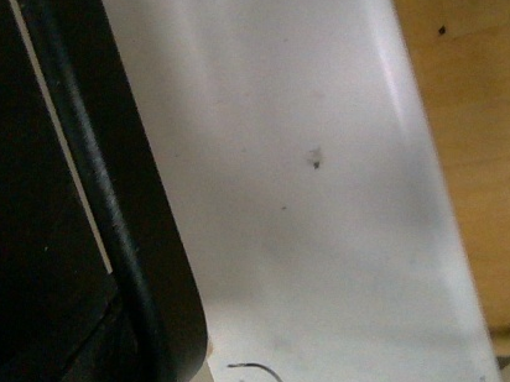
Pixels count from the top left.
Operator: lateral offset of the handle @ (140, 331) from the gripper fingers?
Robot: 36 millimeters to the left
